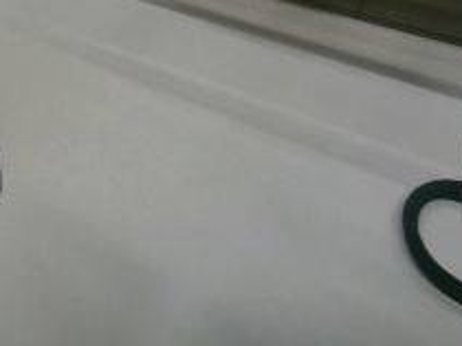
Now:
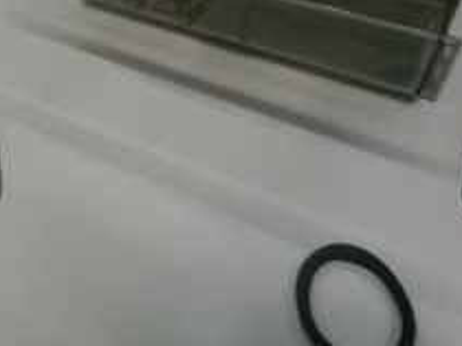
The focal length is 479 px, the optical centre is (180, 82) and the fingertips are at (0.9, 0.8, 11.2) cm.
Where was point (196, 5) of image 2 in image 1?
out of view
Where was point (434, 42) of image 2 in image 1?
out of view
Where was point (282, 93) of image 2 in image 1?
[363, 45]
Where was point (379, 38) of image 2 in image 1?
out of view
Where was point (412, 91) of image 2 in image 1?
out of view
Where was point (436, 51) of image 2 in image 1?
out of view
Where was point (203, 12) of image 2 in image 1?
out of view
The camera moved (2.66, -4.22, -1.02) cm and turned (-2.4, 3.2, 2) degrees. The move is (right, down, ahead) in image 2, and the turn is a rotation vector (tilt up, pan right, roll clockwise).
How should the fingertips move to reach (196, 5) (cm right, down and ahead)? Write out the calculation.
Match in image 1: out of view, so can't triangulate
Depth by eye ~ 20.2 cm
Right of the camera = (x - centre x) * depth / focal length = (196 - 180) * 20.2 / 479 = 0.7 cm
Down from the camera = (y - centre y) * depth / focal length = (5 - 82) * 20.2 / 479 = -3.2 cm
From the fingertips = (right, down, depth) - fingertips = (0.7, -3.2, 20.2) - (0.9, 0.8, 11.2) = (-0.2, -4.0, 9.0) cm
Between the fingers? no
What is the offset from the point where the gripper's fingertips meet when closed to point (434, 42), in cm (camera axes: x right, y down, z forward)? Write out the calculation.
Match in image 1: out of view, so can't triangulate
Depth by eye ~ 16.6 cm
Right of the camera = (x - centre x) * depth / focal length = (434 - 180) * 16.6 / 479 = 8.8 cm
Down from the camera = (y - centre y) * depth / focal length = (42 - 82) * 16.6 / 479 = -1.4 cm
From the fingertips = (right, down, depth) - fingertips = (8.8, -1.4, 16.6) - (0.9, 0.8, 11.2) = (7.9, -2.2, 5.4) cm
Between the fingers? no
